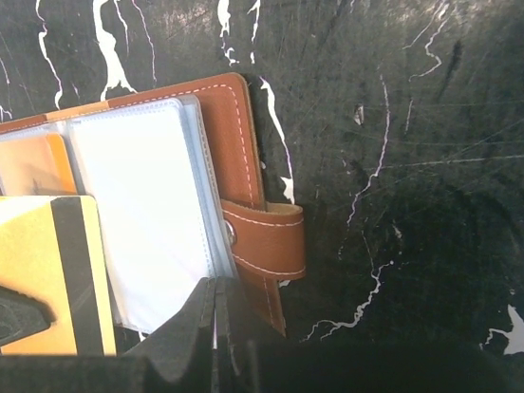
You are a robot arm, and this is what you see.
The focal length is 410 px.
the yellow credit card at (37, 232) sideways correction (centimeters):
7 to the left
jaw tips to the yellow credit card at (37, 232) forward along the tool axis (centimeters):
3
